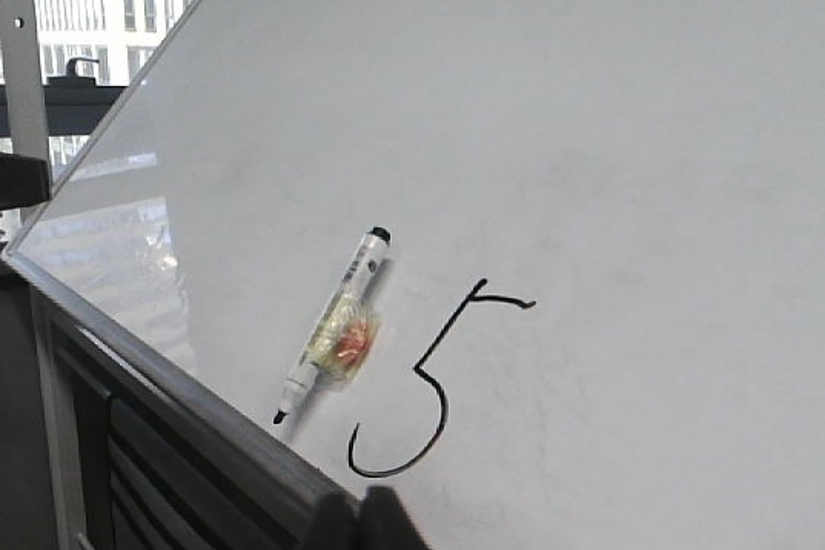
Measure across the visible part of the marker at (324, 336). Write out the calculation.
Actual span ≈ 13.1 cm
Edge pixels: (277, 423), (383, 229)
Apparent span = √((383 - 277)² + (423 - 229)²) = 221 px
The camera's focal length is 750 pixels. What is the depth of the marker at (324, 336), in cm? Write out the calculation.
Distance = focal length × actual span / apparent span = 750 × 13.1 / 221 = 44.5 cm
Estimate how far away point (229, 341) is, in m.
0.525
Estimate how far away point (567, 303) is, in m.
0.373
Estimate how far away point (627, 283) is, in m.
0.359
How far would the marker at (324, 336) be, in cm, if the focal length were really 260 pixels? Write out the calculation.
Distance = focal length × actual span / apparent span = 260 × 13.1 / 221 = 15.4 cm
